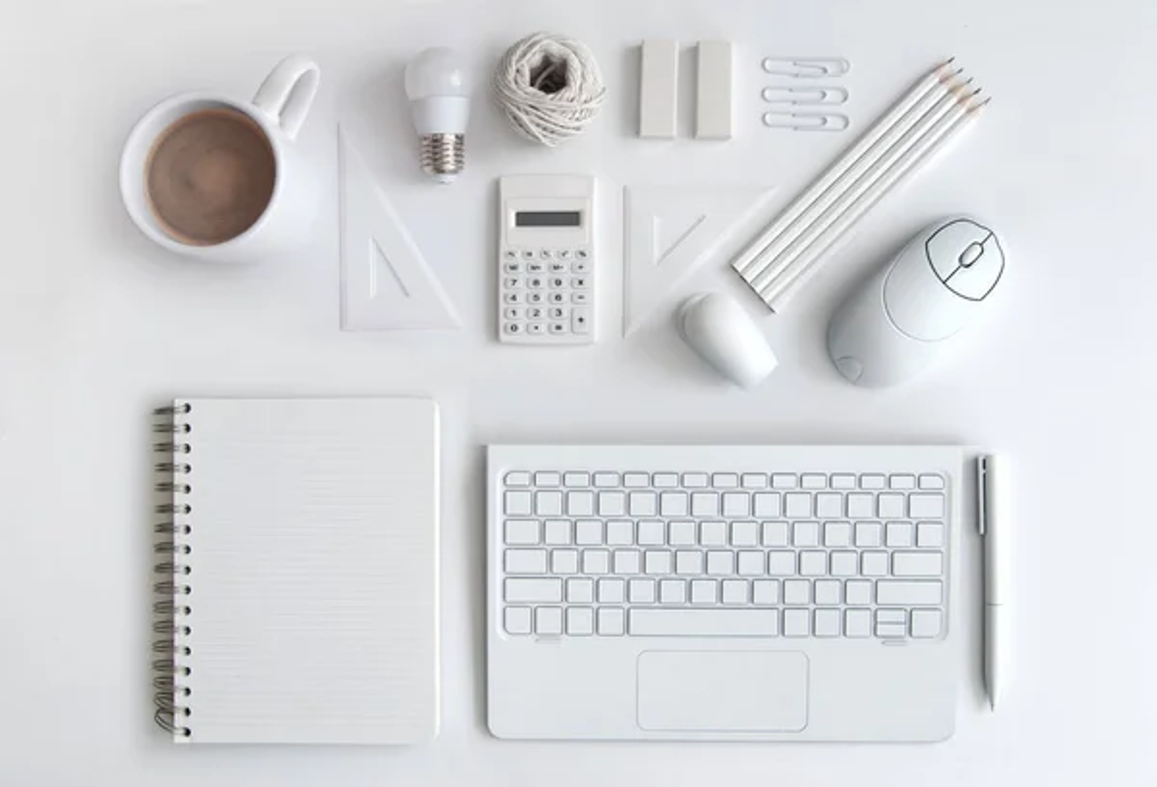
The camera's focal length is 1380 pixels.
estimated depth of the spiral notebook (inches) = 31.8
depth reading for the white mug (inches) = 30.2
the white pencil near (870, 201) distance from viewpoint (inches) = 31.6
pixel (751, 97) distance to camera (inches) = 31.9
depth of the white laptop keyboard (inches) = 31.8
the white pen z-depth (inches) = 31.8
